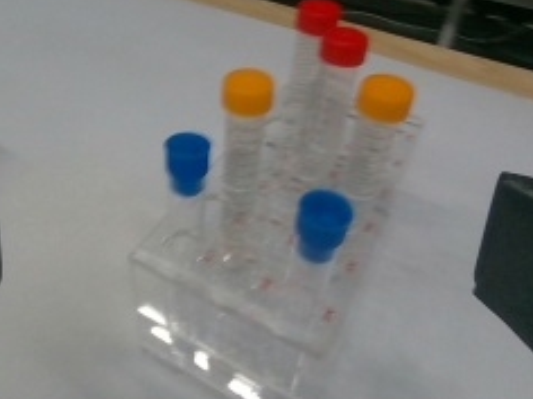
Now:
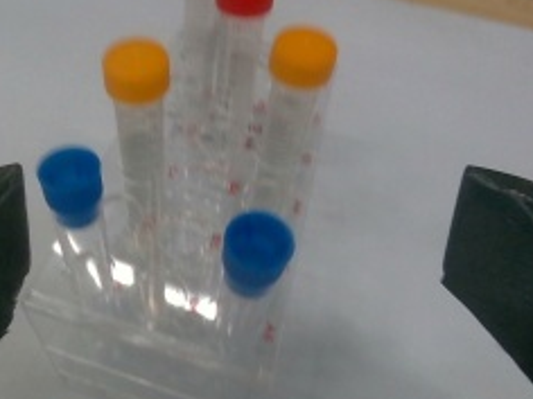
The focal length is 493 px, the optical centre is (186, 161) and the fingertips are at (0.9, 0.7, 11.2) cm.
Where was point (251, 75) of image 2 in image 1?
[342, 120]
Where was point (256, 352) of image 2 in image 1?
[314, 325]
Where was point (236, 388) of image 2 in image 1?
[294, 354]
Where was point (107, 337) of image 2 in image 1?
[193, 295]
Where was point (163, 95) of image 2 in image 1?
[266, 116]
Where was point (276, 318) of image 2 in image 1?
[337, 305]
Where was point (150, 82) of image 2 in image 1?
[256, 98]
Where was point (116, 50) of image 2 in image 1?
[234, 74]
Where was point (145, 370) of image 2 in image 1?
[218, 341]
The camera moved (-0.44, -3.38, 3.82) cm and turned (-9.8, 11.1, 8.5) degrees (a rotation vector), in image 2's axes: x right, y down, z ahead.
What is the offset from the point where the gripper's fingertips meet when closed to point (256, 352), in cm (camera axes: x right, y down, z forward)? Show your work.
In image 1: (314, 325)
Lens distortion: small
With the camera's turn undone = (314, 325) rotated by (9.8, -11.1, -8.5) degrees = (228, 220)
Parallax in y = 220 - 352 = -132 px
Pixels from centre = 220 - 161 = 59 px
Depth = (focal length * move down - pixels from centre * move ahead) / parallax = (493 * (-3.38) - 59 * 3.82) / (-132) = (-1666.34 - 225.38) / (-132) = -1891.72 / (-132) = 14.3 cm
Right of the camera = (x - centre x) * depth / focal length = (256 - 186) * 14.3 / 493 = 2.0 cm
Down from the camera = (y - centre y) * depth / focal length = (352 - 161) * 14.3 / 493 = 5.5 cm
From the fingertips = (right, down, depth) - fingertips = (2.0, 5.5, 14.3) - (0.9, 0.7, 11.2) = (1.1, 4.8, 3.1) cm
Between the fingers? no
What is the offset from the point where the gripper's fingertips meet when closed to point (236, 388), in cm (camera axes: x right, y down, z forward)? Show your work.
In image 1: (294, 354)
Lens distortion: small
With the camera's turn undone = (294, 354) rotated by (9.8, -11.1, -8.5) degrees = (213, 249)
Parallax in y = 249 - 388 = -139 px
Pixels from centre = 249 - 161 = 88 px
Depth = (focal length * move down - pixels from centre * move ahead) / parallax = (493 * (-3.38) - 88 * 3.82) / (-139) = (-1666.34 - 336.16) / (-139) = -2002.5 / (-139) = 14.4 cm
Right of the camera = (x - centre x) * depth / focal length = (236 - 186) * 14.4 / 493 = 1.5 cm
Down from the camera = (y - centre y) * depth / focal length = (388 - 161) * 14.4 / 493 = 6.6 cm
From the fingertips = (right, down, depth) - fingertips = (1.5, 6.6, 14.4) - (0.9, 0.7, 11.2) = (0.6, 5.9, 3.2) cm
Between the fingers? no
